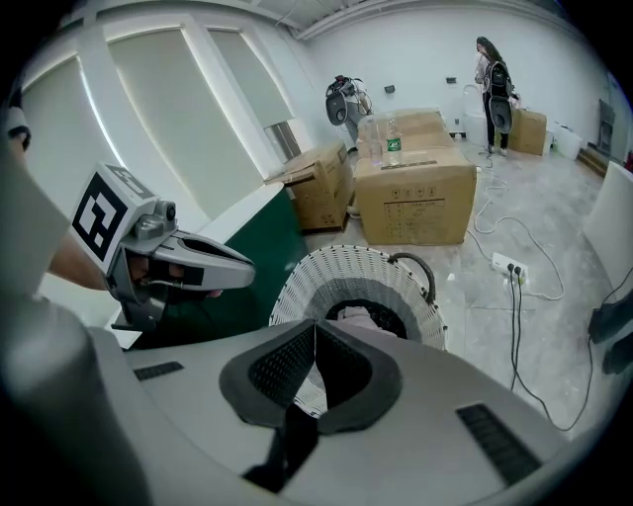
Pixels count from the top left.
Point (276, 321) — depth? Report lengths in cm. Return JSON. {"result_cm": 33.4}
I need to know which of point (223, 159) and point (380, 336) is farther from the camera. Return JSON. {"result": "point (223, 159)"}
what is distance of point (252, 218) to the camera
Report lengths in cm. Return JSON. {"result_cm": 54.0}
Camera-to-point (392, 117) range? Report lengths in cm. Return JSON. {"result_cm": 47.0}
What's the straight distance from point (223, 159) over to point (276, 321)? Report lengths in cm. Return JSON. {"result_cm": 141.2}
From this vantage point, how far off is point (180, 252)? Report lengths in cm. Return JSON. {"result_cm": 10.5}
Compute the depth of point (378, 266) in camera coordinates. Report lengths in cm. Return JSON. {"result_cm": 39.0}
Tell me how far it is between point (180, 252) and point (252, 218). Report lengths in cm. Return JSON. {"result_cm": 47.0}
